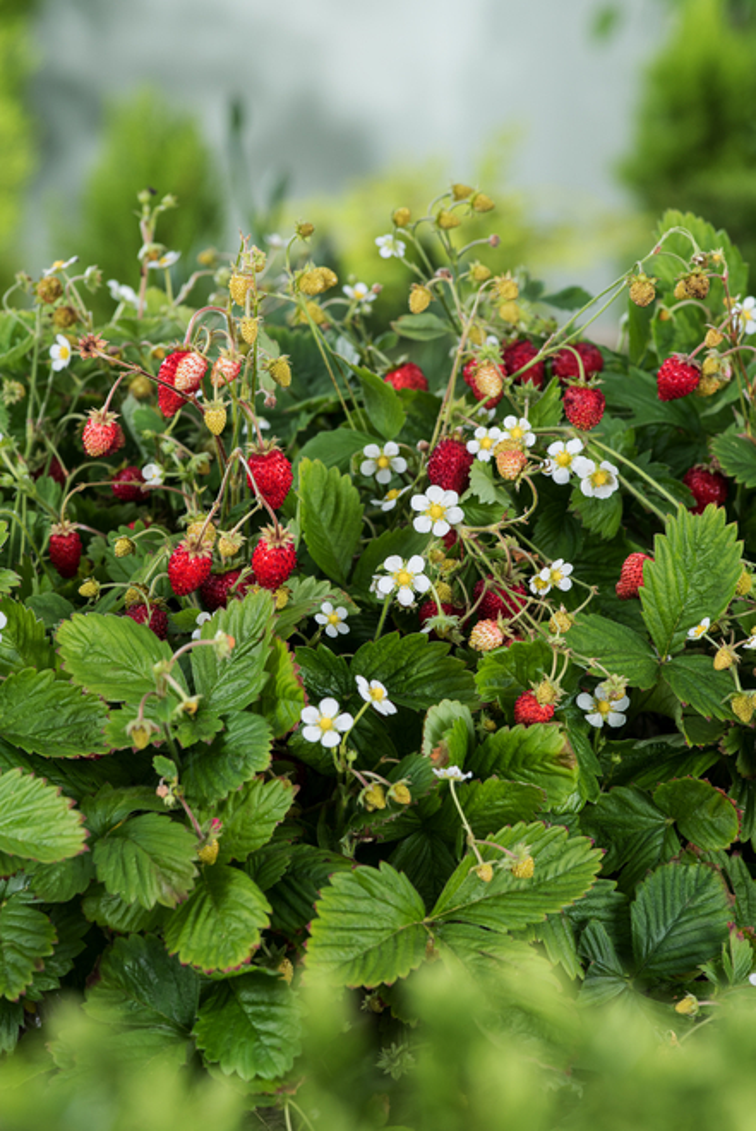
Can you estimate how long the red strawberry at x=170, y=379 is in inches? 0.8
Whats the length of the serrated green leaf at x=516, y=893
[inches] 1.8
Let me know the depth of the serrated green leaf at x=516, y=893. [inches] 12.7
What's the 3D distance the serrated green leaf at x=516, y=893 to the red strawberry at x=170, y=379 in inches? 6.7
